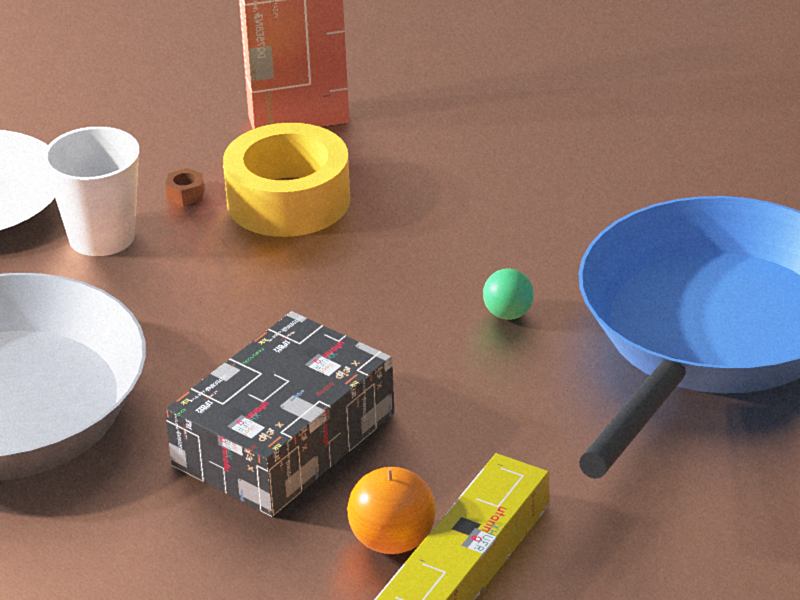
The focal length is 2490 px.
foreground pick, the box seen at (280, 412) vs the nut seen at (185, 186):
the box
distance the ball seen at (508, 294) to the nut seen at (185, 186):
1.1 ft
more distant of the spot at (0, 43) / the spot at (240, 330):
the spot at (0, 43)
